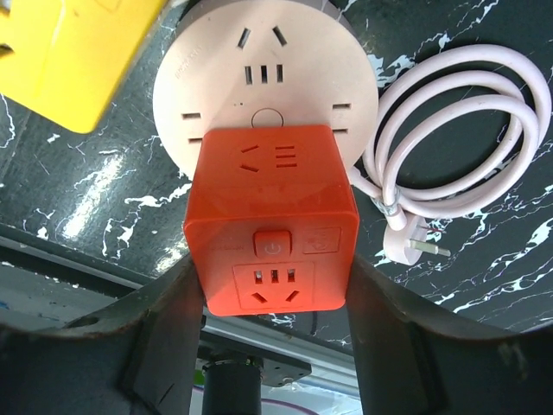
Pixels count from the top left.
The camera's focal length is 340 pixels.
Plotting raw top-origin pixel (x, y) centers on a standard y-up chart, which point sits nearer the chart's top, the pink round socket at (259, 78) or the orange cube at (270, 220)?
the orange cube
If a divider is placed between the pink round socket at (259, 78) and the yellow cube at (69, 52), on which side of it in the image does the pink round socket at (259, 78) end up, right or left?
right
If a laser dot intended for the orange cube at (270, 220) fell on the yellow cube at (69, 52), would the dot be off to the left or right of where it should be?
left
If this photo were turned upside down, which would then appear lower in it: the orange cube at (270, 220) or the pink round socket at (259, 78)?
the pink round socket
